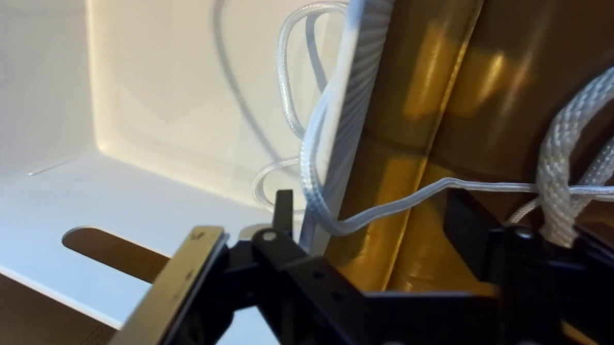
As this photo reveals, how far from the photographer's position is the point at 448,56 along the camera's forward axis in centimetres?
26.7

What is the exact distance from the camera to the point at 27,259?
0.261 meters

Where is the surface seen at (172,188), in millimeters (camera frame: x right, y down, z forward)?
(-127, 15, 358)

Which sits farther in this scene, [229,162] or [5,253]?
[229,162]

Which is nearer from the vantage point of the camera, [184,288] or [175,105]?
[184,288]

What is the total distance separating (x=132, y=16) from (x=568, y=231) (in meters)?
0.380

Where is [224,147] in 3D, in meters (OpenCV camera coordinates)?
(-0.074, -0.022, 0.341)

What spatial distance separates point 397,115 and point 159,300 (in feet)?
0.771

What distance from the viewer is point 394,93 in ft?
0.928

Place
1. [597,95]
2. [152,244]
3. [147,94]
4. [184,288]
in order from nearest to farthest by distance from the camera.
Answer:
[184,288] < [597,95] < [152,244] < [147,94]

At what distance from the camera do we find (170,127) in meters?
0.349

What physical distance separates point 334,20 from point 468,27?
92 mm

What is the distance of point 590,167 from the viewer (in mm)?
265

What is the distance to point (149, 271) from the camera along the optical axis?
0.899 feet

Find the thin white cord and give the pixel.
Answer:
[391,208]

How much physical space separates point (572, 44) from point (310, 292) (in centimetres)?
26.1

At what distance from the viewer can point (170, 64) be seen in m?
0.326

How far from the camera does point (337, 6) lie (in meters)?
0.267
